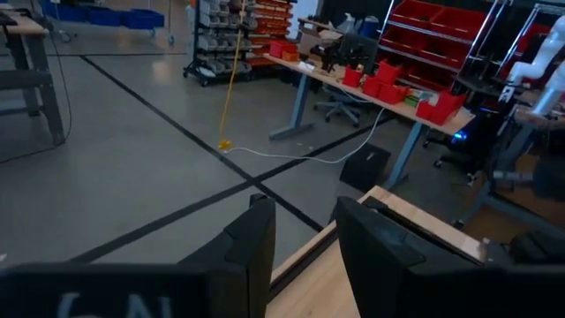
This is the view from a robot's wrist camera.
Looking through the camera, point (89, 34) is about 491 centimetres away.
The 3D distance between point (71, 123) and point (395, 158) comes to 312 centimetres.
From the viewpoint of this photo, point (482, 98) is 280 centimetres away.
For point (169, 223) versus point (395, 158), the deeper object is point (395, 158).
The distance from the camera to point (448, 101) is 182 centimetres.
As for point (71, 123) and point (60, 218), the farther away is point (71, 123).
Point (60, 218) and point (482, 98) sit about 357 centimetres from each other.
